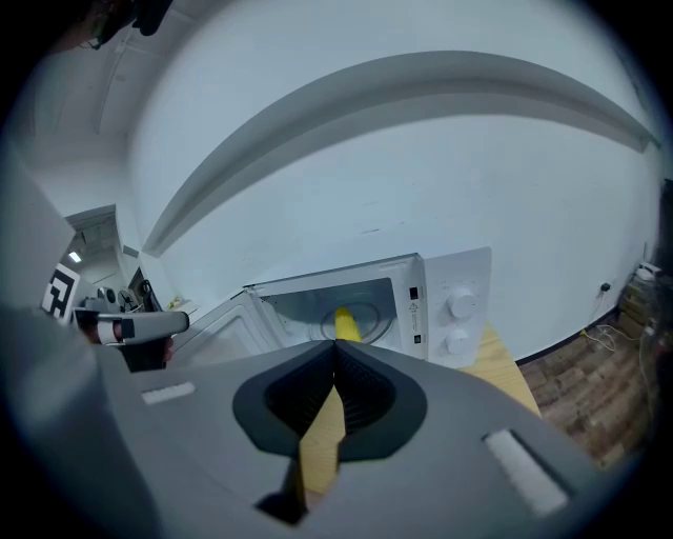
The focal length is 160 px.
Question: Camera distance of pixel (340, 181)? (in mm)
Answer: 533mm

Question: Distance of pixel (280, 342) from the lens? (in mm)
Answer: 362mm

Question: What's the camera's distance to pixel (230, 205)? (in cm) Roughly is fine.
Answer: 71cm

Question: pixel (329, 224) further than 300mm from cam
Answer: yep

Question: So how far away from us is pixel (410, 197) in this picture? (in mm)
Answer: 484mm

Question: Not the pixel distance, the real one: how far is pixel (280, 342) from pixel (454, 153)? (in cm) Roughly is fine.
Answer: 78cm

